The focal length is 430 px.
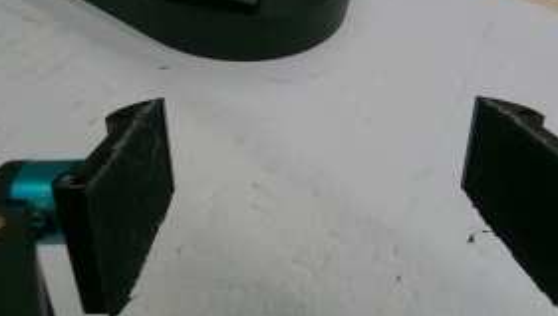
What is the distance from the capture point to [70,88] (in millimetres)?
217

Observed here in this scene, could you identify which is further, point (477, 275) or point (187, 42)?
point (187, 42)

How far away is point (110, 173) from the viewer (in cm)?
8.1

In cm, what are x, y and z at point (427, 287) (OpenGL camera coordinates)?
(5.9, -5.1, -17.0)

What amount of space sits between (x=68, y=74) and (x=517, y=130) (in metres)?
0.211

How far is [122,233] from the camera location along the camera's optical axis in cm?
8.6

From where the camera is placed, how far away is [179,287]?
0.160 meters

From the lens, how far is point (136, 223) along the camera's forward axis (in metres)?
0.092

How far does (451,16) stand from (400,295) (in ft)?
0.706

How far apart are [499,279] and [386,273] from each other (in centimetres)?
4.8

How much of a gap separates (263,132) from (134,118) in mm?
119

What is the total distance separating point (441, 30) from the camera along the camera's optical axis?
11.31 inches

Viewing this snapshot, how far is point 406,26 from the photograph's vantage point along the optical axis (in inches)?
11.21

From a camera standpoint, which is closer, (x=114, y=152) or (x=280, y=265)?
(x=114, y=152)

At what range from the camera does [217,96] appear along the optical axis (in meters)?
0.225

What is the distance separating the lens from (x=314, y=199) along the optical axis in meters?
0.191

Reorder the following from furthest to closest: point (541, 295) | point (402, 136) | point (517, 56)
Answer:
point (517, 56) → point (402, 136) → point (541, 295)

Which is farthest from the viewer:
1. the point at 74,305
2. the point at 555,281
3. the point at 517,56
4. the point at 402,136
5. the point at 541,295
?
the point at 517,56

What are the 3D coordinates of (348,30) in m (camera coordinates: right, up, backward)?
(0.045, 0.082, -0.274)

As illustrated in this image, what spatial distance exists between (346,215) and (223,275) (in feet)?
0.191

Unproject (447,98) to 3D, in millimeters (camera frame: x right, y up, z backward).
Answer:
(96, 34, -244)

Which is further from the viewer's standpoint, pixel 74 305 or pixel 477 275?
pixel 477 275

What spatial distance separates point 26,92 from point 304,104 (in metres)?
0.139
